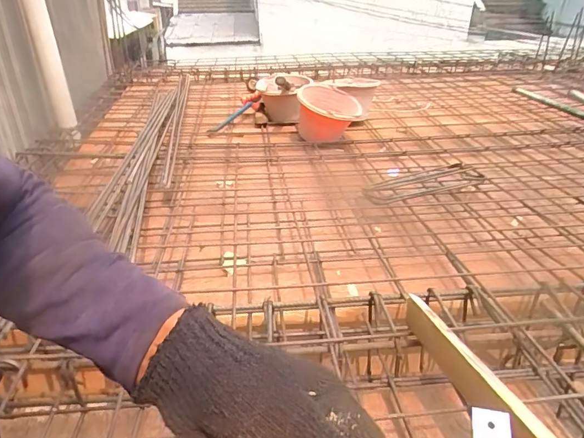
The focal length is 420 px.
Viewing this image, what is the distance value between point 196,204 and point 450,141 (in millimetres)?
1151

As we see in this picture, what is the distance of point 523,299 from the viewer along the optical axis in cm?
91.6

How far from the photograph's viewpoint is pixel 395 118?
2093mm

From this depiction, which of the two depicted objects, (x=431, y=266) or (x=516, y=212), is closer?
(x=431, y=266)

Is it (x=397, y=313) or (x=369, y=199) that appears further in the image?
(x=369, y=199)

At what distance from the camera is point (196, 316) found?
23.6 centimetres

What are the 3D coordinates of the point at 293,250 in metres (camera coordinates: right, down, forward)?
(0.004, 0.074, 0.985)

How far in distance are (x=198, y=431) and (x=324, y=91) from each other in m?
1.693

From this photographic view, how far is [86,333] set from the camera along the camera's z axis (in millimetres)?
250

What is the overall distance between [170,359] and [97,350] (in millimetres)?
55

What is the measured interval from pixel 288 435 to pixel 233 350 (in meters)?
0.050

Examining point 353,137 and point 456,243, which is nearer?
point 456,243

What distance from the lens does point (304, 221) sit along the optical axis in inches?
43.58

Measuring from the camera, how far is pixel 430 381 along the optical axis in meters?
0.649

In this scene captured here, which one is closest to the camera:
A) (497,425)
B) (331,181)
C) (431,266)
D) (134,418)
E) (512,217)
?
(497,425)

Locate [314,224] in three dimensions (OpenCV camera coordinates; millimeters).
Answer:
(58, 14, 1115)

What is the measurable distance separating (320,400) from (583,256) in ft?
3.480

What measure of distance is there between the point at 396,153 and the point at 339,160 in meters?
0.241

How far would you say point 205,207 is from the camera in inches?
46.59

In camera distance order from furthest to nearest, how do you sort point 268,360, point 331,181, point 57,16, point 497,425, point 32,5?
point 57,16
point 32,5
point 331,181
point 497,425
point 268,360

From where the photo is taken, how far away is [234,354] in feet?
0.729

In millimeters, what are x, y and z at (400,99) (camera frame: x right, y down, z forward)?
(641, -706, 2496)

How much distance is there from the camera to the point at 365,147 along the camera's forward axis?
68.91 inches
